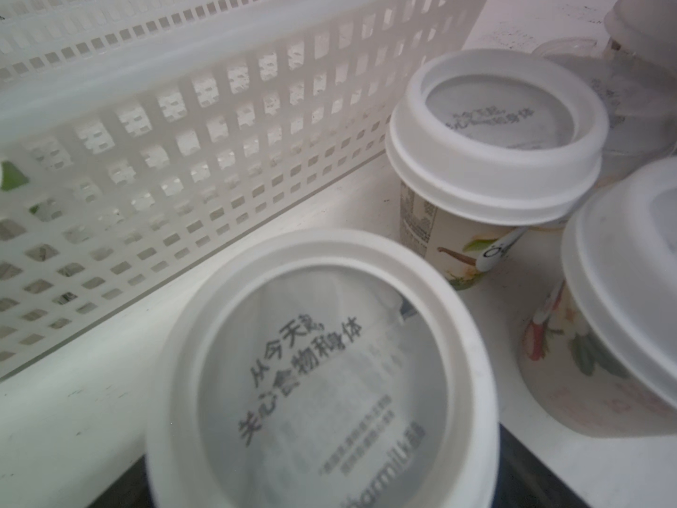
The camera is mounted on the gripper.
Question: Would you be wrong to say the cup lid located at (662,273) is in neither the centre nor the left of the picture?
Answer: no

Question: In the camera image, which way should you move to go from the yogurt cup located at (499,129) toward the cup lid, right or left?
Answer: right

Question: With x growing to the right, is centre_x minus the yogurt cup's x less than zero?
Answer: yes

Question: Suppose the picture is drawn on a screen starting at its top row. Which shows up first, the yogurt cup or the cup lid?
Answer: the yogurt cup

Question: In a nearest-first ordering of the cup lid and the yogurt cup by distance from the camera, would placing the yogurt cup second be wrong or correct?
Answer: correct

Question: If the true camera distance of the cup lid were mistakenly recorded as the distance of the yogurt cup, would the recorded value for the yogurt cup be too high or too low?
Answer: too low

